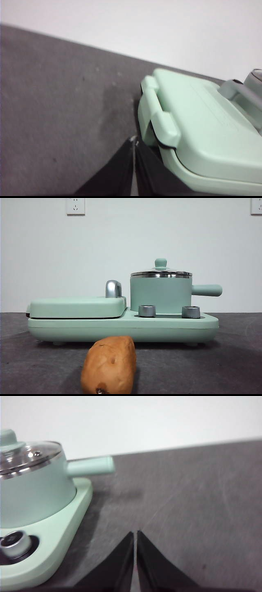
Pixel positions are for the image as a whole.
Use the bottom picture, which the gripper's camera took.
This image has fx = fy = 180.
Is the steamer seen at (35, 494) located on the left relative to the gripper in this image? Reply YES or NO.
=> YES
